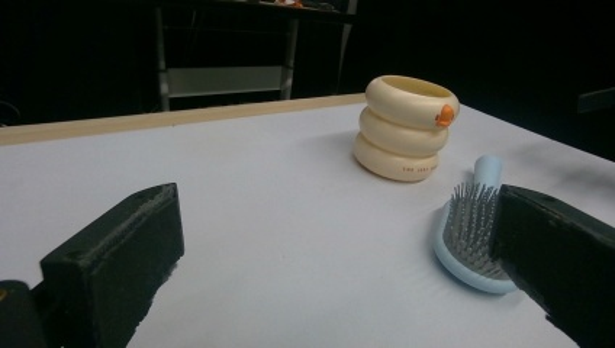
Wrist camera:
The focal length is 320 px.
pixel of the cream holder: (405,129)
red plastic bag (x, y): no red plastic bag in this image
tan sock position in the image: no tan sock in view
